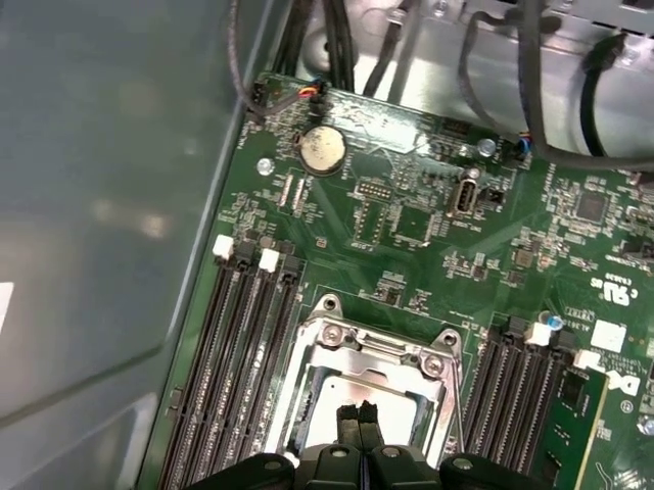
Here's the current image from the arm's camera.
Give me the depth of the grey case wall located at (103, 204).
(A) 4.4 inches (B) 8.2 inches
A

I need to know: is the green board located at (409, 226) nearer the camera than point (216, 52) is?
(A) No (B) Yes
A

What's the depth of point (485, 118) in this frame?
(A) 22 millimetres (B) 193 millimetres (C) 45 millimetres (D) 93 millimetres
B

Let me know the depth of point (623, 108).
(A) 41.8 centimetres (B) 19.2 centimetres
B

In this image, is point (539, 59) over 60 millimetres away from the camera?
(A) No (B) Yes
B

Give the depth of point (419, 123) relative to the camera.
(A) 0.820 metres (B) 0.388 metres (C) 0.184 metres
C

